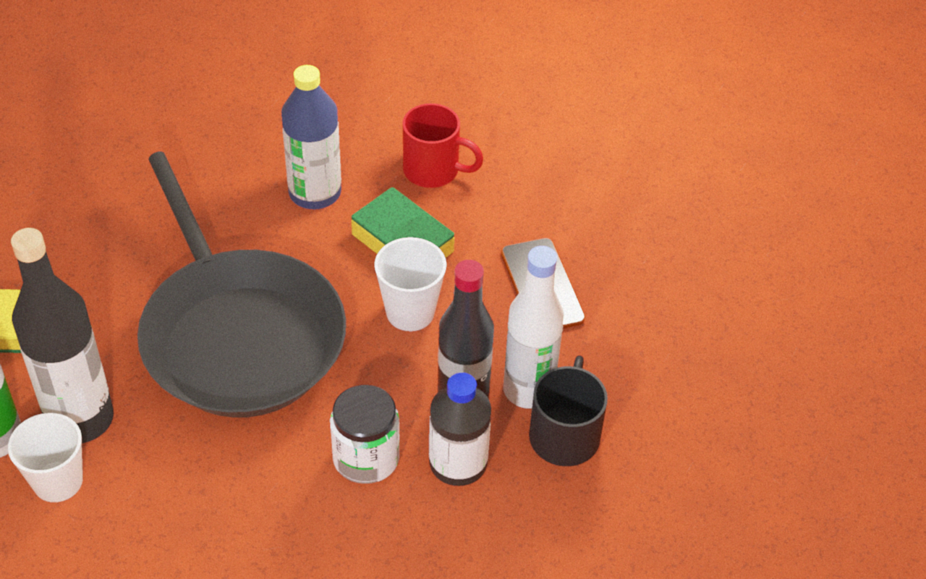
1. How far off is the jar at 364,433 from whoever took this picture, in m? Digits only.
1.55
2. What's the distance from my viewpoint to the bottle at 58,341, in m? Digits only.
1.50
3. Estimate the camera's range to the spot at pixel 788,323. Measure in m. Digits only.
1.78
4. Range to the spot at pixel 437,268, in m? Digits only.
1.73
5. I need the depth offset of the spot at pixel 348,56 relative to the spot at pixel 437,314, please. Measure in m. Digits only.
0.30
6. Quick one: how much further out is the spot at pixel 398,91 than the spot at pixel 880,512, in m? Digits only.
0.41
